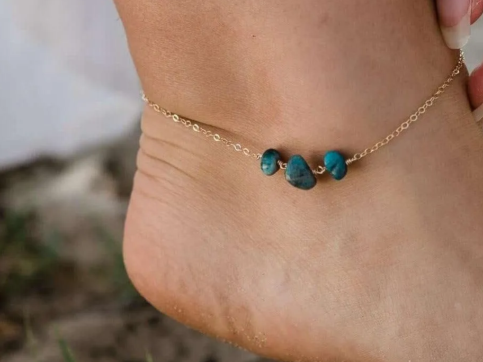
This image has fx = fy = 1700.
estimated depth of the anklet at (298, 161)	42 centimeters.
distance camera to pixel (212, 176)	45 centimeters.
pixel (11, 261) compared to pixel (193, 89), nearer	Pixel (193, 89).
